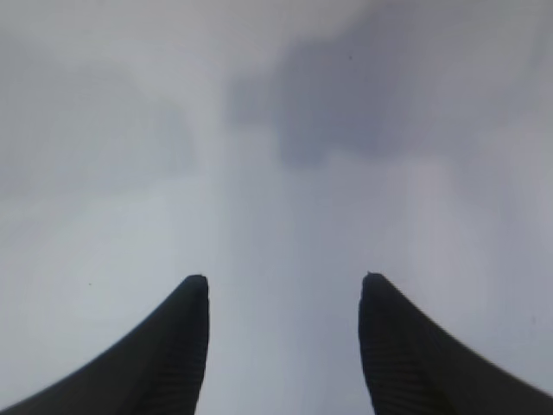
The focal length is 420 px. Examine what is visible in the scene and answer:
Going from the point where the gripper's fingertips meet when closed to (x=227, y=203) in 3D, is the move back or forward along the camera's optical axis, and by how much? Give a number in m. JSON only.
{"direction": "forward", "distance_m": 0.100}

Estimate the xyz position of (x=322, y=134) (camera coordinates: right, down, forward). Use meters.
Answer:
(0.024, -0.031, 0.222)

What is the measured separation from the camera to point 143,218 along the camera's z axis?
0.216m

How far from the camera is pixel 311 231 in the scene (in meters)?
0.228

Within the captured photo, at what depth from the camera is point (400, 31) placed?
0.719 feet

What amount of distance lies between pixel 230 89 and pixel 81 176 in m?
0.085

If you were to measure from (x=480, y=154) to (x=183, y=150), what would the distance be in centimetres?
16.0

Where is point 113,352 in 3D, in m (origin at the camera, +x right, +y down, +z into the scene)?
(-0.031, 0.030, 0.080)

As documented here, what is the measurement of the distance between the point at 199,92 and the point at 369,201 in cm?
10.6

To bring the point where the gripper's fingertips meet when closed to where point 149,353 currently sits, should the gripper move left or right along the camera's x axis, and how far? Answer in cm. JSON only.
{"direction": "left", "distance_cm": 2.6}

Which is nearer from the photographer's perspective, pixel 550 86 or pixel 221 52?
pixel 221 52

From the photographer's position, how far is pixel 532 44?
0.751 feet

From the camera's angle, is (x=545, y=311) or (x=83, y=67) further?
(x=545, y=311)

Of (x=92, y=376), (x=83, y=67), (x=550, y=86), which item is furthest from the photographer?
(x=550, y=86)

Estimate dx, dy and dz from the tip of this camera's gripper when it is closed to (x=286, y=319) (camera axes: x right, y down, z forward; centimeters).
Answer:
(0.3, 3.7, 11.3)

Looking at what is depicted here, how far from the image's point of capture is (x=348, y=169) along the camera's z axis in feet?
0.742

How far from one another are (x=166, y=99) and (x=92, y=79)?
35 millimetres

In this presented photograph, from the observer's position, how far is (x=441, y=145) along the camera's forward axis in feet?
0.756

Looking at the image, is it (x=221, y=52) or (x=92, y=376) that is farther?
(x=221, y=52)

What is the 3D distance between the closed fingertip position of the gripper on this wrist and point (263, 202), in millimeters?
106

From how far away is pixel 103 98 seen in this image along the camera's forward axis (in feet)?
0.676

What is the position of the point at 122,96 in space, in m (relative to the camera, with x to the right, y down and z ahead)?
(-0.075, -0.047, 0.207)

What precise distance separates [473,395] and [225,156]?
0.169 meters

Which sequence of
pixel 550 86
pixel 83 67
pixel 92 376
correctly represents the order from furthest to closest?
pixel 550 86 > pixel 83 67 > pixel 92 376

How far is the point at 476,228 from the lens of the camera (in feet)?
0.787

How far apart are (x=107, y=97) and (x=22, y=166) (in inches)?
2.06

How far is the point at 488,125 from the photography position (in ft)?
0.761
